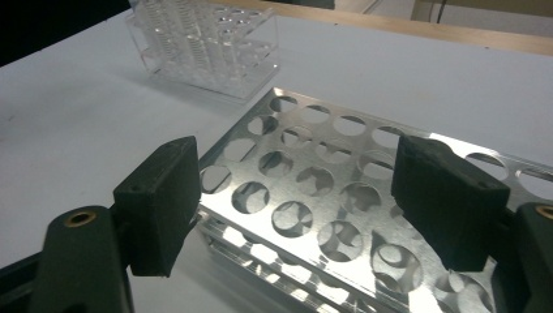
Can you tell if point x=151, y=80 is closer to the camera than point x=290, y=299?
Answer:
No
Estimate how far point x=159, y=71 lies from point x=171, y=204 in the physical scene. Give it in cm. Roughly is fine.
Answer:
34 centimeters
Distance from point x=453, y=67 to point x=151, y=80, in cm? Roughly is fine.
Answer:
37 centimeters
